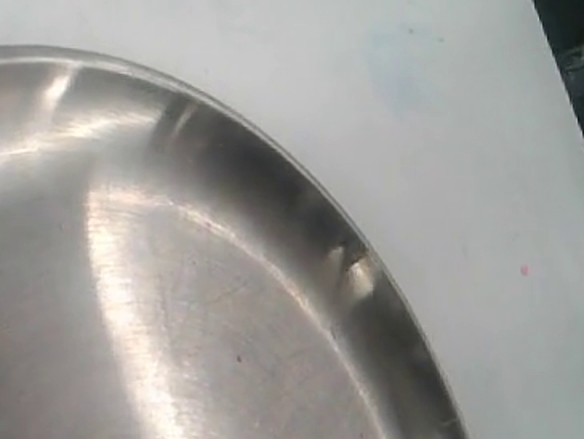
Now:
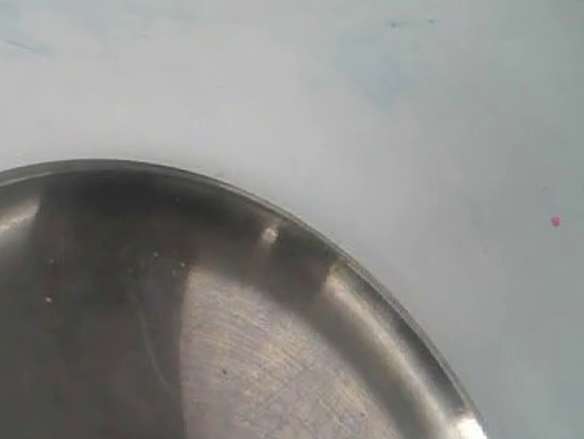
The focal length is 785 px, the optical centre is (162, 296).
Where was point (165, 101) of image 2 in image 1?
[204, 29]
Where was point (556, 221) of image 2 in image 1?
[524, 271]
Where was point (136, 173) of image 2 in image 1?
[182, 95]
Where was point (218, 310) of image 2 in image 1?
[238, 284]
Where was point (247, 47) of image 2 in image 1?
[285, 0]
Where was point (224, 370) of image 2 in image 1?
[239, 358]
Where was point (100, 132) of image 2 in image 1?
[134, 39]
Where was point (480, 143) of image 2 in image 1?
[472, 173]
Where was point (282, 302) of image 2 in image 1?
[302, 291]
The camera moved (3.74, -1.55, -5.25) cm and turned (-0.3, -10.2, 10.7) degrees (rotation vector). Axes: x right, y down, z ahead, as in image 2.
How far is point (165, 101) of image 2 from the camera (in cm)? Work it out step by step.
In image 1: (204, 29)
Lens distortion: small
Corrected for the turn = (204, 29) rotated by (0.3, 10.2, -10.7) degrees = (294, 3)
Disparity in x = 294 - 165 = 129 px
Pixels from centre = 294 - 162 = 132 px
Depth = (focal length * move right - pixels from centre * move ahead) / disparity = (785 * 3.74 - 132 * (-5.25)) / 129 = (2935.9 - (-693)) / 129 = 3628.9 / 129 = 28.1 cm
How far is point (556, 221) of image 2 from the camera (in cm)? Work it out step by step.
In image 1: (524, 271)
Lens distortion: small
Corrected for the turn = (524, 271) rotated by (0.3, 10.2, -10.7) degrees = (697, 176)
Disparity in x = 697 - 556 = 141 px
Pixels from centre = 697 - 162 = 535 px
Depth = (focal length * move right - pixels from centre * move ahead) / disparity = (785 * 3.74 - 535 * (-5.25)) / 141 = (2935.9 - (-2808.75)) / 141 = 5744.65 / 141 = 40.7 cm
